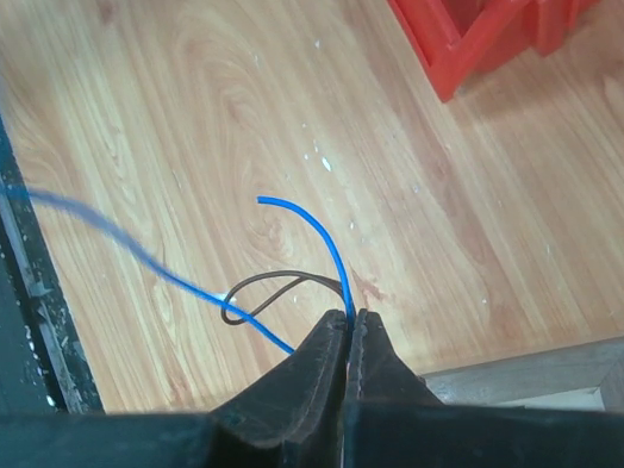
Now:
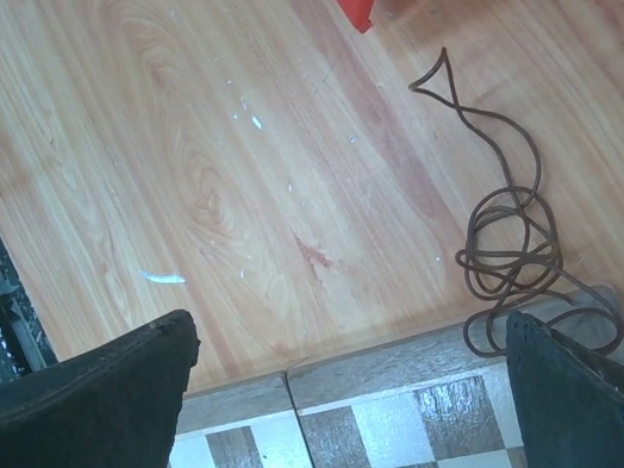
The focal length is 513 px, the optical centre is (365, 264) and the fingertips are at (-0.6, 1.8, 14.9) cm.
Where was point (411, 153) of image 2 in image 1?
[468, 207]
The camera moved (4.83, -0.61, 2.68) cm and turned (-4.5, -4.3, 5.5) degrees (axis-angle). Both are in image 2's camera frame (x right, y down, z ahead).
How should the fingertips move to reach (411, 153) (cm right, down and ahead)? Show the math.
In image 1: (468, 207)
Lens distortion: small
With the camera's turn undone = (468, 207) rotated by (4.5, 4.3, -5.5) degrees = (502, 153)
Parallax in x = 502 - 411 = 91 px
Pixels from centre = 502 - 365 = 137 px
Depth = (focal length * move right - pixels from centre * move ahead) / parallax = (513 * 4.83 - 137 * 2.68) / 91 = (2477.79 - 367.16) / 91 = 2110.63 / 91 = 23.2 cm
Right of the camera = (x - centre x) * depth / focal length = (411 - 365) * 23.2 / 513 = 2.1 cm
Down from the camera = (y - centre y) * depth / focal length = (153 - 264) * 23.2 / 513 = -5.0 cm
From the fingertips = (right, down, depth) - fingertips = (2.1, -5.0, 23.2) - (-0.6, 1.8, 14.9) = (2.7, -6.8, 8.3) cm
Between the fingers? no
